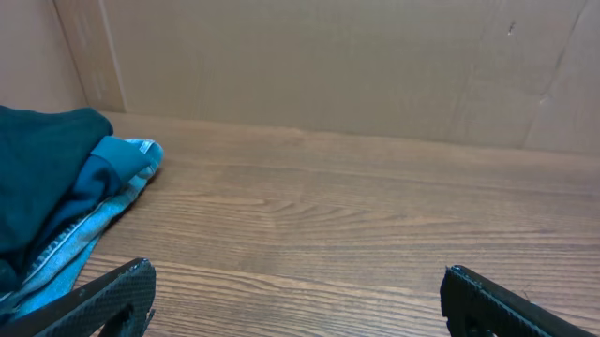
What distance separates the cloth @ <49, 140> from the camera?
~28.4 centimeters
Relative to the TCP, is the cloth @ <49, 140> off to the right?
no
